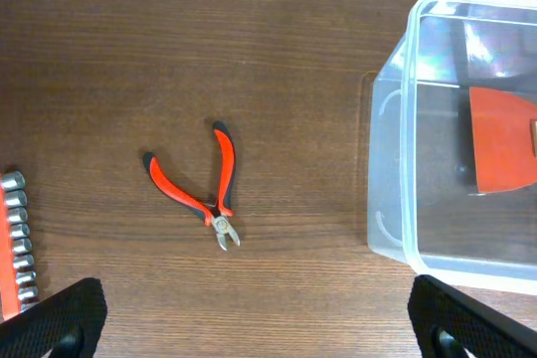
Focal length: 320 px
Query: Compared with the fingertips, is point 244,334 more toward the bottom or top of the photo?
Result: bottom
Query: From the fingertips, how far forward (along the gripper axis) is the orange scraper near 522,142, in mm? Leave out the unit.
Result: 212
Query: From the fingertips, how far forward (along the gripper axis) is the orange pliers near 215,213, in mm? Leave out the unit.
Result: 164
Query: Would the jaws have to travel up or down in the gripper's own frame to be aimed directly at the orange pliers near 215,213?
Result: down
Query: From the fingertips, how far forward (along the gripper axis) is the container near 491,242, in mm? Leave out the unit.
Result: 160
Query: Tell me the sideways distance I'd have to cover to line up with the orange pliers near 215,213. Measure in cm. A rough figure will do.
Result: left by 4
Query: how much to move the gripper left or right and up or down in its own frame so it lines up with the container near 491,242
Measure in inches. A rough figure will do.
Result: right by 8, down by 4
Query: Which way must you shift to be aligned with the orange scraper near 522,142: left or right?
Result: right
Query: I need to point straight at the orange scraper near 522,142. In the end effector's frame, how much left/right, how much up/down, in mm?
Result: right by 244, down by 27
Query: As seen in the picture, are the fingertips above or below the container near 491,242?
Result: below
